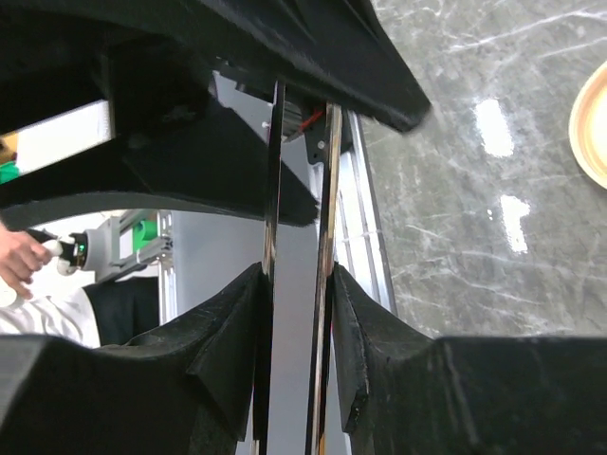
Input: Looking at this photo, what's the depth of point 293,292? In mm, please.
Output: approximately 499 mm
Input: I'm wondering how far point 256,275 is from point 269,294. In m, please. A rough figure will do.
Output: approximately 0.01 m
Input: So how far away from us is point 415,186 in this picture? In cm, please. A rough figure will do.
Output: approximately 38 cm
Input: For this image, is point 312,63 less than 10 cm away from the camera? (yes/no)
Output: yes
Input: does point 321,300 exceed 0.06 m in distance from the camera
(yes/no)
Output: yes
